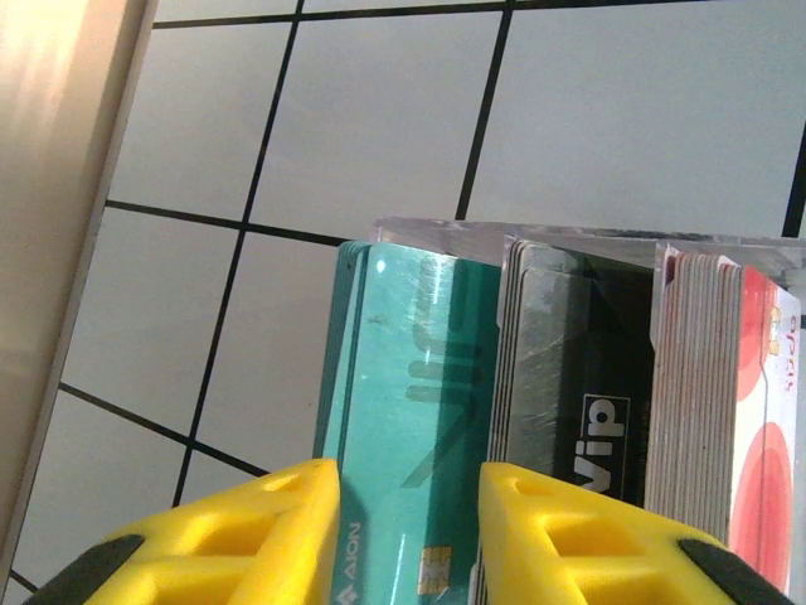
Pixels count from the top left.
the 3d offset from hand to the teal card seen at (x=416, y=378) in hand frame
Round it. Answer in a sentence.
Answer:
Expressed in the hand's own frame, the displacement to the teal card seen at (x=416, y=378) is 0 cm to the right, 0 cm up and 3 cm forward.
